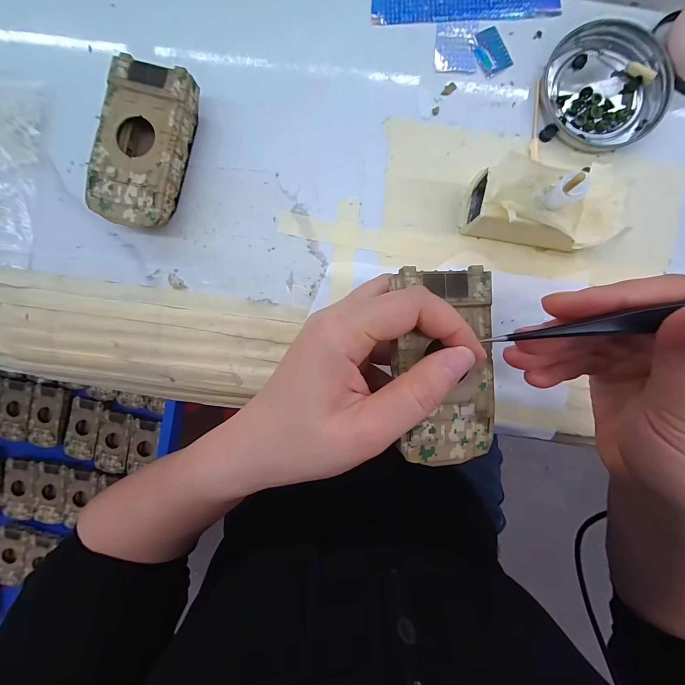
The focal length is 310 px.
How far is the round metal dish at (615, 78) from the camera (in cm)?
20.4
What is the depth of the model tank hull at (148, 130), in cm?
20.3
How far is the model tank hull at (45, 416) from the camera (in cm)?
49.2
